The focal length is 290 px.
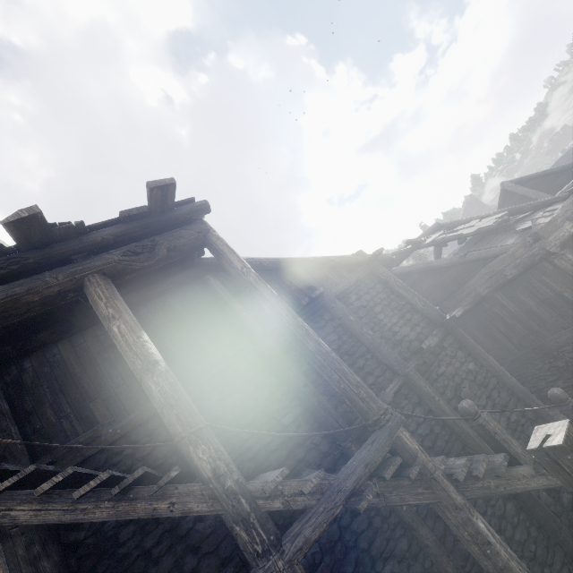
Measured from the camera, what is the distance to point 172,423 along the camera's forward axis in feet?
12.4

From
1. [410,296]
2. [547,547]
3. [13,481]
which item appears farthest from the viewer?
[410,296]

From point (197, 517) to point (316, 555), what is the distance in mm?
2181

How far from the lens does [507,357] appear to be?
35.0ft

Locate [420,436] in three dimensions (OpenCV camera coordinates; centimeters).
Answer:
(309, 347, 662)

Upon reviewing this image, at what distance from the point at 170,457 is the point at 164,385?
93.3 inches

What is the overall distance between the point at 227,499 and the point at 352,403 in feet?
7.23

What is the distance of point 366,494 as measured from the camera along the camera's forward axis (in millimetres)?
3732

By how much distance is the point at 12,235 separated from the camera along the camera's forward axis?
4070mm

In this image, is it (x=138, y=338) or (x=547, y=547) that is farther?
(x=547, y=547)

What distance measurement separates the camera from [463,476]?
4.10 m

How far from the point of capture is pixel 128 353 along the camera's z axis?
4168 mm

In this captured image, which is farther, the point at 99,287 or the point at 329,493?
the point at 99,287

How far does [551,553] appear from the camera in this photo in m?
5.83

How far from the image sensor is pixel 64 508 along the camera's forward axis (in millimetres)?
3137

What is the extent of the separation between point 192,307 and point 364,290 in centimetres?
514

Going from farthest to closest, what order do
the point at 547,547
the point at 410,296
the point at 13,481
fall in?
the point at 410,296 → the point at 547,547 → the point at 13,481

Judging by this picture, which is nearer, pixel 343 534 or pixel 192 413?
pixel 192 413

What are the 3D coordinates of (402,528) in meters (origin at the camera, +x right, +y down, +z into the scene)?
(2.23, 4.66, 5.51)

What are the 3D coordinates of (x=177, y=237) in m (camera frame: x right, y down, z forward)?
(-2.11, -0.95, 5.56)

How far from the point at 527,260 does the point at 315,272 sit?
664cm

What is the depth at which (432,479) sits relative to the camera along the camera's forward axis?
4059 mm

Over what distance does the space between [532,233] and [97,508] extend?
12.5 meters
